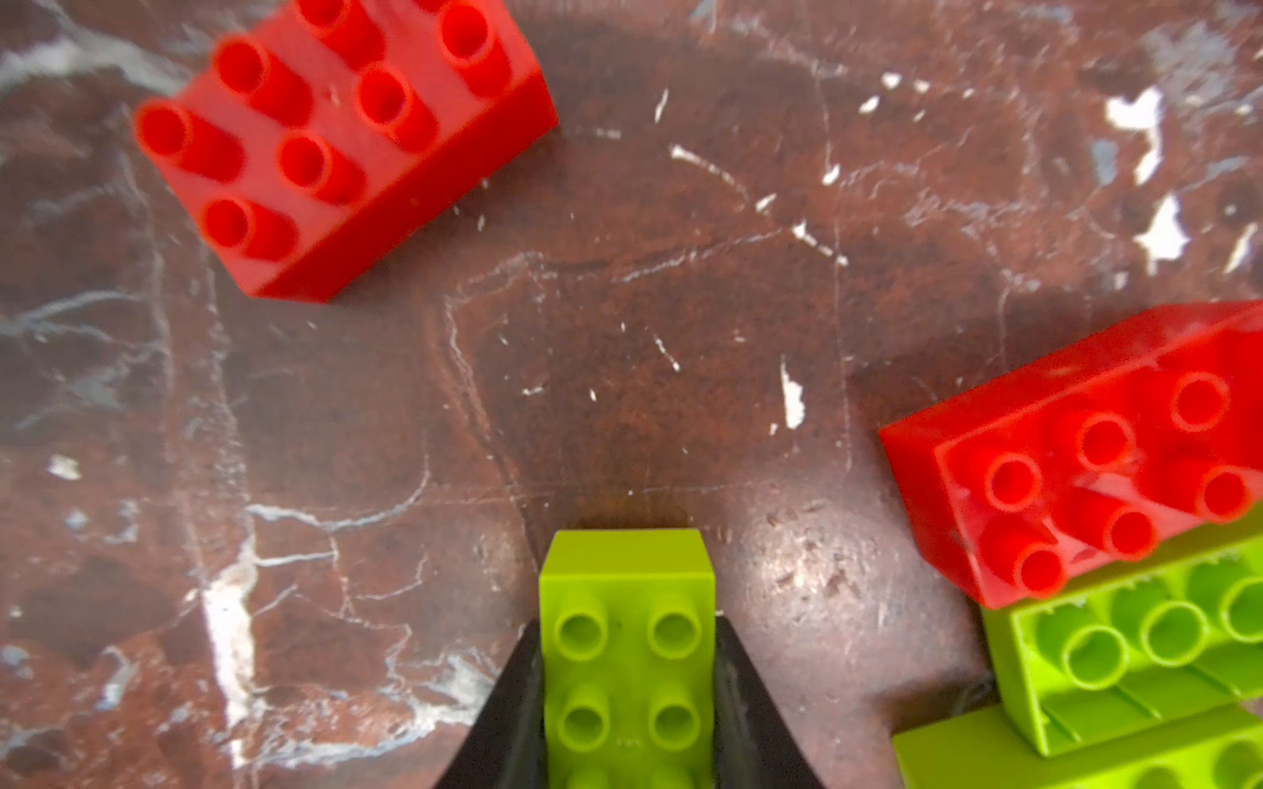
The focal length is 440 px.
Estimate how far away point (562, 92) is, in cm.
9.1
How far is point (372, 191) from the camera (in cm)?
7.6
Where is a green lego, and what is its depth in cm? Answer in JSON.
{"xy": [967, 751], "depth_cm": 9.7}
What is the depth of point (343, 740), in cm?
10.8
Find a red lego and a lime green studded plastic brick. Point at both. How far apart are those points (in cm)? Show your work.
Red lego: at (352, 113), depth ≈ 7.4 cm
Lime green studded plastic brick: at (625, 584), depth ≈ 8.0 cm
Difference in the image plane ≈ 8.9 cm
Depth difference = 8.0 - 7.4 = 0.6 cm
Straight-line distance = √(difference in the image plane² + depth difference²) = √(8.9² + 0.6²) = 8.9 cm
